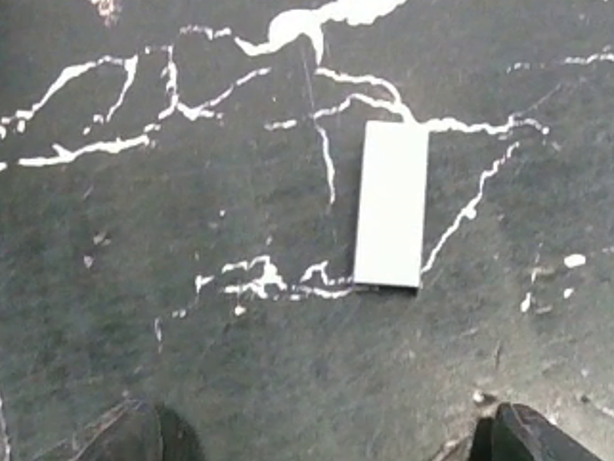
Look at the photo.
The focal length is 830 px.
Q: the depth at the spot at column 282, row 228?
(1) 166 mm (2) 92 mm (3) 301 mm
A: (1) 166 mm
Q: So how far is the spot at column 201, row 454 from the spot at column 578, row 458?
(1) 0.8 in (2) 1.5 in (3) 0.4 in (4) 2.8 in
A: (4) 2.8 in
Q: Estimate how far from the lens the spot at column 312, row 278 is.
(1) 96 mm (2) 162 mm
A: (2) 162 mm
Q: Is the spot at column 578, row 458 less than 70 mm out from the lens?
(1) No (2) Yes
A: (1) No
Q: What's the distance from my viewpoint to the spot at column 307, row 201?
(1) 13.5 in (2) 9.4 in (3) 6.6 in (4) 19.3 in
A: (3) 6.6 in
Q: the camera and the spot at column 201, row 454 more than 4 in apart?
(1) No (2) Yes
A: (2) Yes
